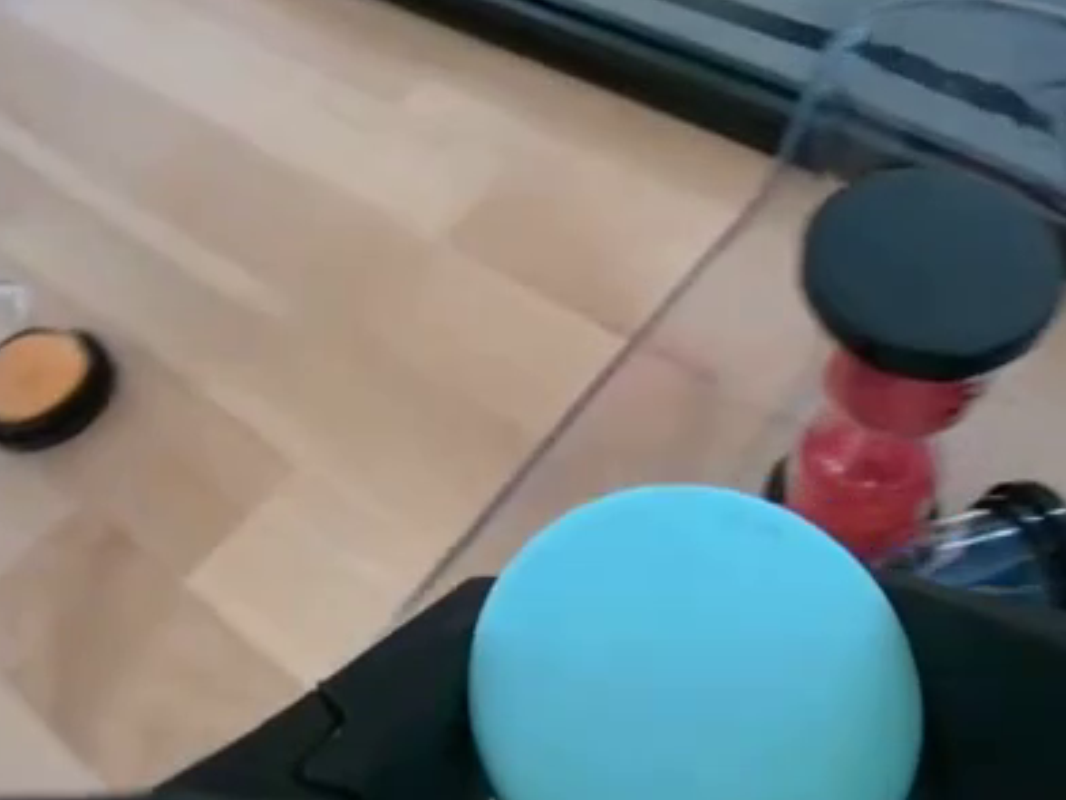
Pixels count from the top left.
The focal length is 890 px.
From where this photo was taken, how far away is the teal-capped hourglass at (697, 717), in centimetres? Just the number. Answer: 8.3
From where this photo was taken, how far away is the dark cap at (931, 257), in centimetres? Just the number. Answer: 15.6
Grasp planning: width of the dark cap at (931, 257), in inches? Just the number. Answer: 1.8
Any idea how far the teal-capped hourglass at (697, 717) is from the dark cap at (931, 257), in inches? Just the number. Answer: 4.2
